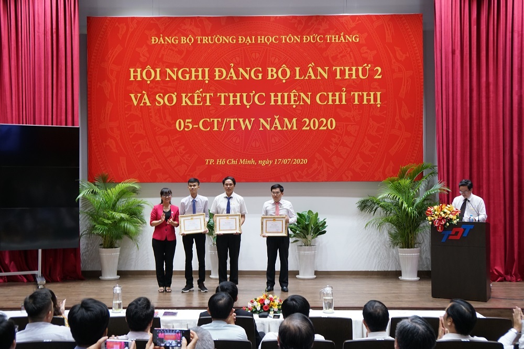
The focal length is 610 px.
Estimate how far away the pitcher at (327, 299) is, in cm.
596.0
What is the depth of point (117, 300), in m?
6.29
